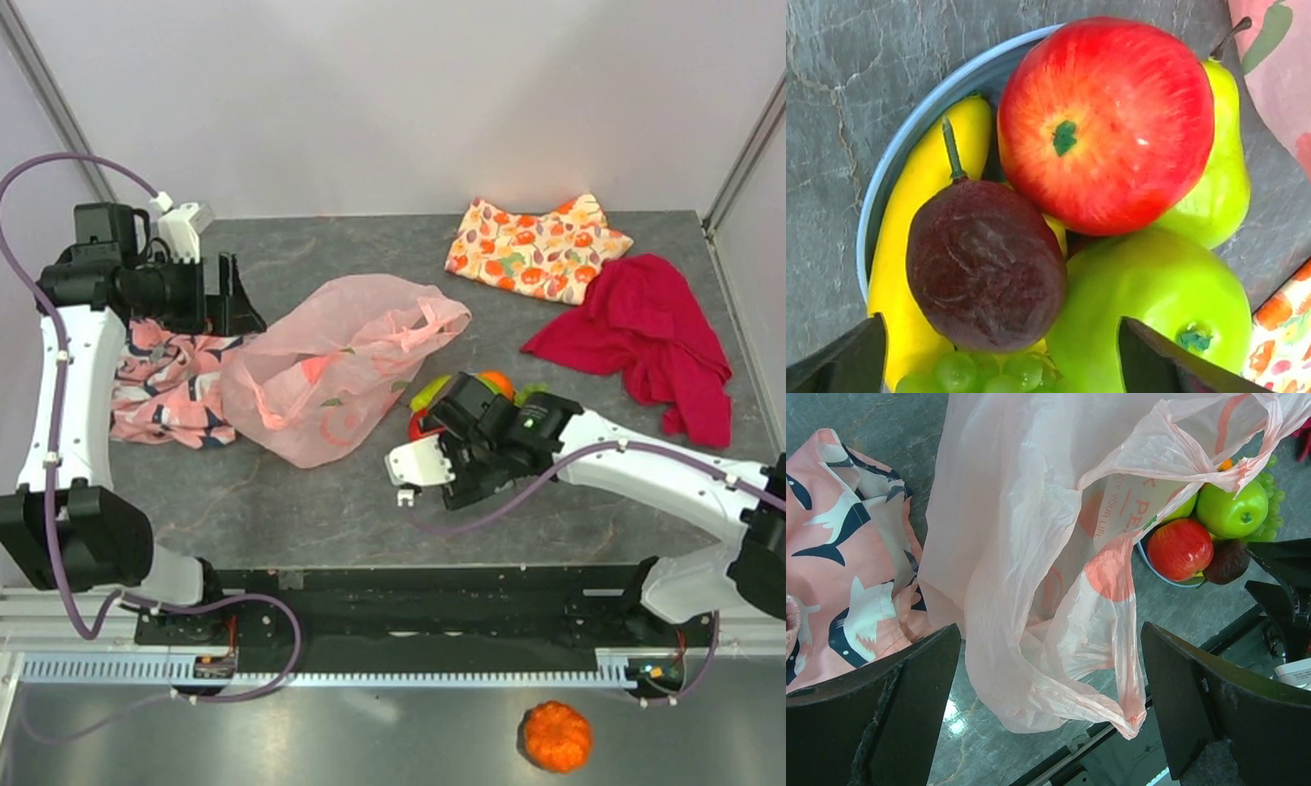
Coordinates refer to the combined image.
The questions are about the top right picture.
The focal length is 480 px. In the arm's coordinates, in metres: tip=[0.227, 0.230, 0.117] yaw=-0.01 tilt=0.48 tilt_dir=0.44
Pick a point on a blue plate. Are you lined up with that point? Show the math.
Blue plate: pixel (903, 134)
Where the gripper would land: (997, 323)
Error right in the image ≈ -0.005 m
Error up in the image ≈ 0.037 m
Image right, in the arm's axes = (cos(yaw), sin(yaw)) = (cos(-0.01), sin(-0.01)) = (1.000, -0.010)
Image up, in the arm's axes = (-sin(yaw), cos(yaw)) = (0.010, 1.000)
Move = error right × image right + error up × image up = -0.005 × (1.000, -0.010) + 0.037 × (0.010, 1.000) = (-0.005, 0.037) m
Goal = tip + move = (0.227, 0.230) + (-0.005, 0.037) = (0.222, 0.267) m
Length of the move = √((-0.005)² + 0.037²) = 0.037 m
Lined up (within 0.02 m)? 0.037 ≥ 0.02, so no
